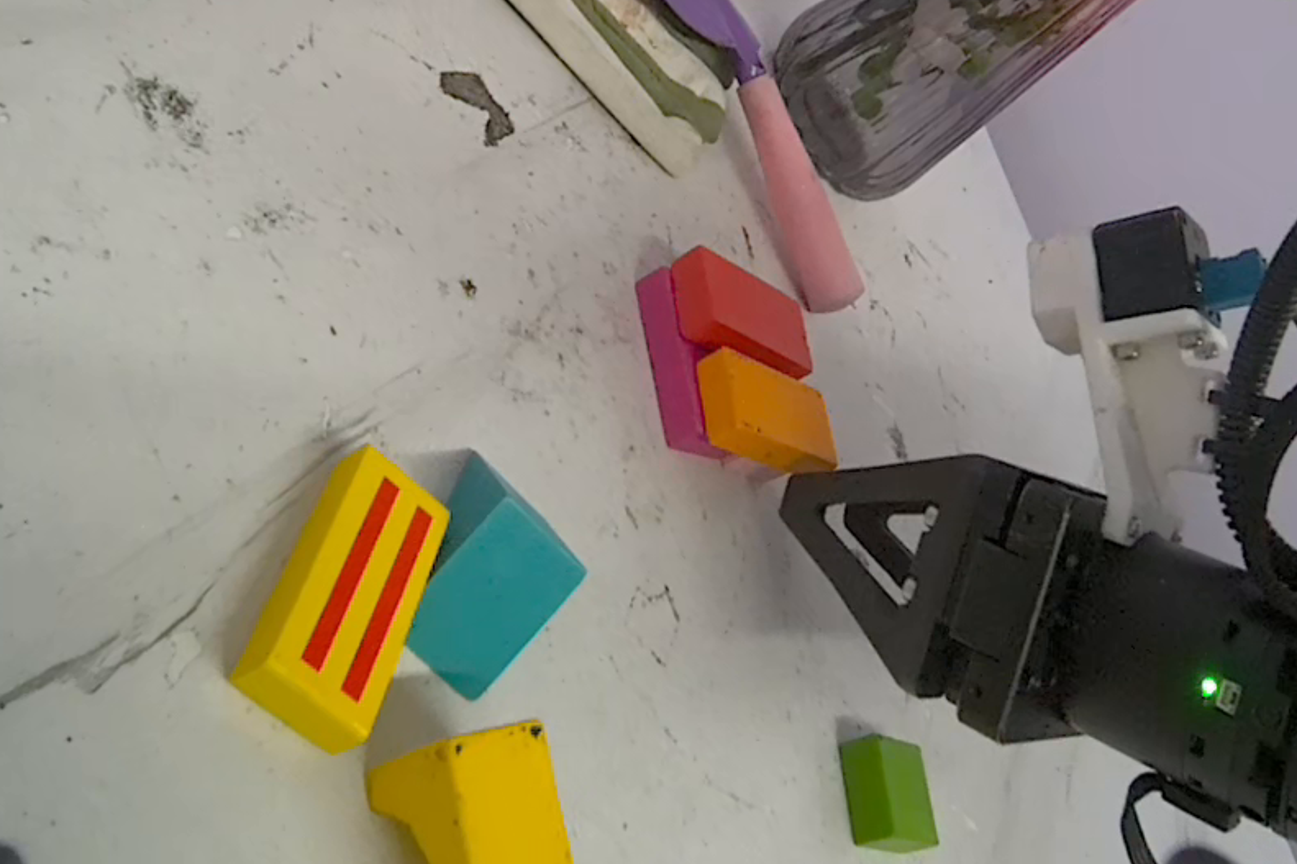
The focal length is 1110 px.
Question: With the camera as the reference point, is the green block at <879, 761> closer or farther than the striped block at <322, 658>?
(A) closer
(B) farther
Answer: (B) farther

Question: relative to the camera, is the striped block at <322, 658> farther or closer than the thick pink handle at <814, 241>?
(A) closer
(B) farther
Answer: (A) closer

Question: Going by the image alone, is the green block at <879, 761> on the right or the left of the pink block at <671, 351>?
(A) right
(B) left
Answer: (A) right

Question: In comparison to the striped block at <322, 658>, how is the pink block at <671, 351> placed relative to the camera: farther or closer?
(A) farther
(B) closer
Answer: (A) farther

Question: Which way, left or right, should the pink block at <671, 351> be dragged across the image to reach the striped block at <322, 658>?
(A) right
(B) left
Answer: (B) left

Question: The thick pink handle at <814, 241> stays where it is. Does the striped block at <322, 658> need to be moved left or right to reach it?
(A) right
(B) left
Answer: (A) right

Question: in the photo, does the pink block at <671, 351> have to go down or up to get to the striped block at <322, 658>?
(A) down
(B) up
Answer: (A) down

Question: Vertically in the frame, which direction is the thick pink handle at <814, 241> from the striped block at <322, 658>: down or up?
(A) up
(B) down
Answer: (A) up

